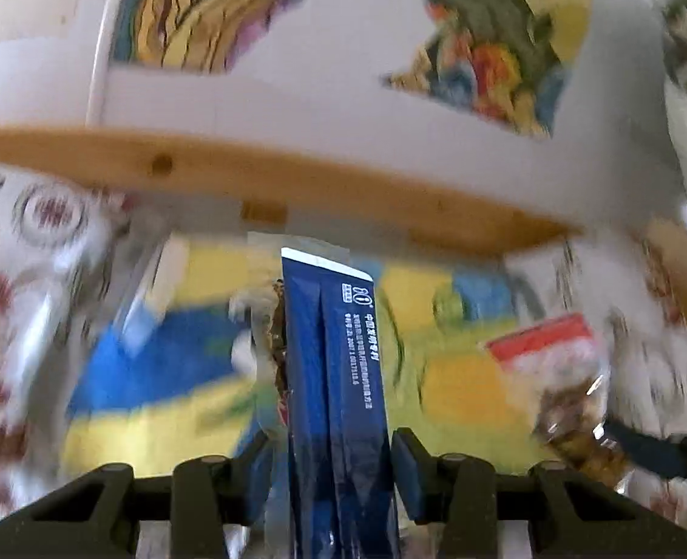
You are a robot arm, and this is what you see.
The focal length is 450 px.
Which one is closer to the lens, the spot at [389, 307] or the spot at [373, 389], in this image?
the spot at [373, 389]

I need to know if the dark blue snack packet at [334, 370] is closer than 6.7 cm to the camera.
no

I need the actual distance from the dark blue snack packet at [334, 370] to the spot at [389, 307], not the on-screen one. (in centimeters) No need to be exact.
25 cm

